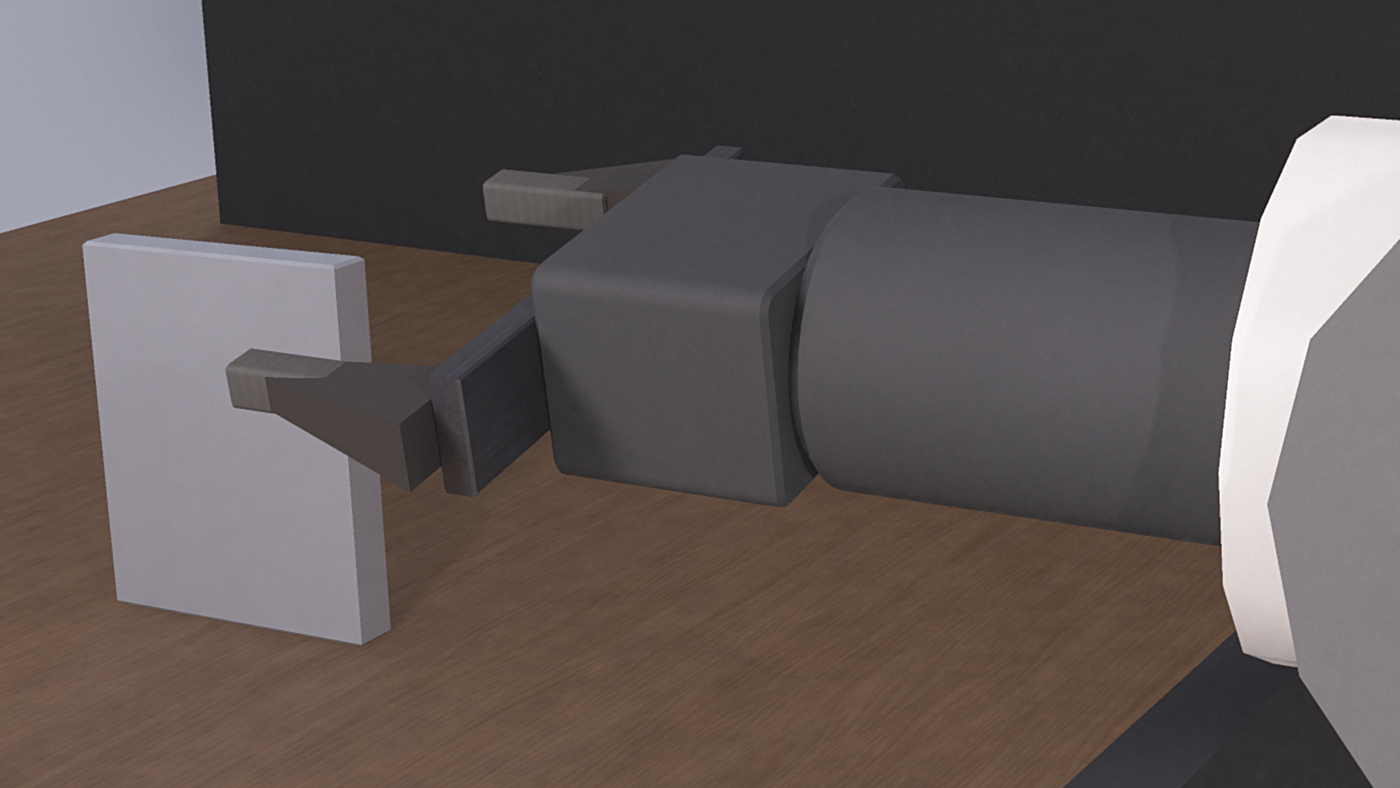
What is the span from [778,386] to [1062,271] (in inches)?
1.88

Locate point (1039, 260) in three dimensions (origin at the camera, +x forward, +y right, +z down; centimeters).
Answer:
(40.9, 5.0, -2.0)

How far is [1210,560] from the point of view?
3.29m

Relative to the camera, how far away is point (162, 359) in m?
3.16

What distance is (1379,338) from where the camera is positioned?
0.35m

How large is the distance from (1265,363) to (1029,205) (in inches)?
2.44

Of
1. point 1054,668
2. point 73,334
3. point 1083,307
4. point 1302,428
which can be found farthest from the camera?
point 73,334

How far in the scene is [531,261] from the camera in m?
5.04

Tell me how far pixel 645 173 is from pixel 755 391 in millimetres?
94

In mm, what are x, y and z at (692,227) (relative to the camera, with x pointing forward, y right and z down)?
(443, -1, -27)

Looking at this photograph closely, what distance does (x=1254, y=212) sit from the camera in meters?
4.16

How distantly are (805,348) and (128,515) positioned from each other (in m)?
2.91

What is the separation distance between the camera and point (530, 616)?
3.19 meters

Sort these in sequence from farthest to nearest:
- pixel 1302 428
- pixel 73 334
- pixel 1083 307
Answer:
pixel 73 334 > pixel 1083 307 > pixel 1302 428

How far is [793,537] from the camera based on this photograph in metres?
3.43

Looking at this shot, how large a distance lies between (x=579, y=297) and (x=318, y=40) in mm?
4899

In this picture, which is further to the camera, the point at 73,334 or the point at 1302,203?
the point at 73,334

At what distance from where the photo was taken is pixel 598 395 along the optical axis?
437 millimetres

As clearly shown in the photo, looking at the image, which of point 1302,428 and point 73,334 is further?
point 73,334

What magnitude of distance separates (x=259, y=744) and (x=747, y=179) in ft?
8.07

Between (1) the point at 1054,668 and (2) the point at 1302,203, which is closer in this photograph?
(2) the point at 1302,203

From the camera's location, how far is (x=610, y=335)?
0.43m

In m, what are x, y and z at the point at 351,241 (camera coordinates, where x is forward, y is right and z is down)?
(5.293, -0.670, -0.293)
